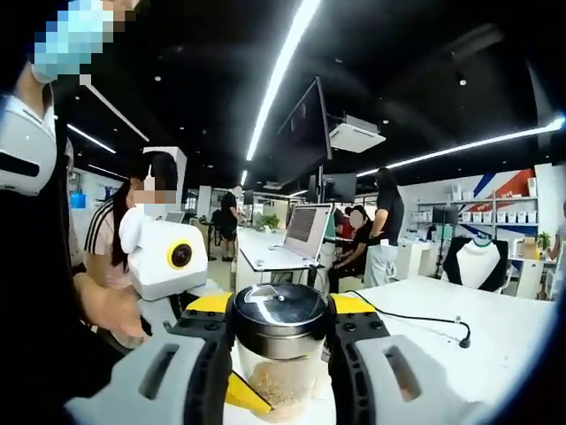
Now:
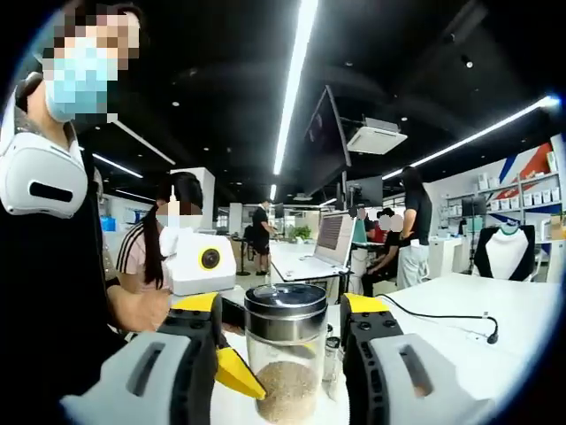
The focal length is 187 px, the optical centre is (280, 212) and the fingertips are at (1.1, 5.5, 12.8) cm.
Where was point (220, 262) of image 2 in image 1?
[192, 258]
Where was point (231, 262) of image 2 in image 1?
[203, 257]
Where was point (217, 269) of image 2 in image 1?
[189, 267]
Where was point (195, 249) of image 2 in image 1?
[166, 242]
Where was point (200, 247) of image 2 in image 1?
[170, 239]
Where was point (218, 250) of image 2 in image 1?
[190, 244]
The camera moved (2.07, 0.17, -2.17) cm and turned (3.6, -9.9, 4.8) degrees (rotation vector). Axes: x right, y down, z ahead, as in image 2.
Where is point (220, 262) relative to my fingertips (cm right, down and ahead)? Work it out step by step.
In image 1: (192, 258)
Lens distortion: too large to triangulate
Estimated depth ≈ 18.5 cm
Right of the camera ≈ -6.3 cm
Down from the camera ≈ 5.3 cm
From the fingertips = (right, down, depth) - fingertips = (-6.3, 5.3, 18.5) - (1.1, 5.5, 12.8) = (-7.4, -0.2, 5.7) cm
Would the fingertips close on that exact spot? no
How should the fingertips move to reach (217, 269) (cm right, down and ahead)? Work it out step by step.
In image 1: (189, 267)
Lens distortion: too large to triangulate
Estimated depth ≈ 18.2 cm
Right of the camera ≈ -6.5 cm
Down from the camera ≈ 6.0 cm
From the fingertips = (right, down, depth) - fingertips = (-6.5, 6.0, 18.2) - (1.1, 5.5, 12.8) = (-7.6, 0.5, 5.4) cm
Would the fingertips close on that exact spot? no
